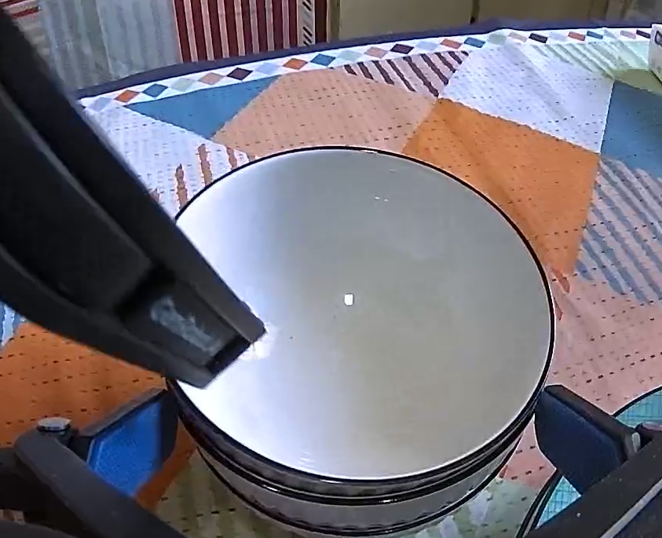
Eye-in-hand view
what is distance of the spot at pixel <80, 67> to the camera
Measure in centimetres. A rough figure will do. Write numbers in words.
One hundred seven centimetres
what is distance of the top white bowl near <363, 298> to the camera
Measure in centimetres. A rough figure will do. Write numbers in words.
Sixteen centimetres
what is distance of the spot at pixel <34, 446> to the camera
Measure in centimetres. A rough figure will do. Write numbers in words.
Eight centimetres
what is distance of the spot at pixel <488, 176> to the camera
Measure in centimetres. A rough figure will do. Write numbers in words.
Thirty-five centimetres
what is distance of the spot at pixel <305, 23> to the camera
Measure in centimetres. A rough figure will do. Write numbers in words.
One hundred fifteen centimetres
what is distance of the spot at pixel <339, 56> to the camera
Measure in centimetres. A rough figure will do. Write numbers in words.
Forty-five centimetres
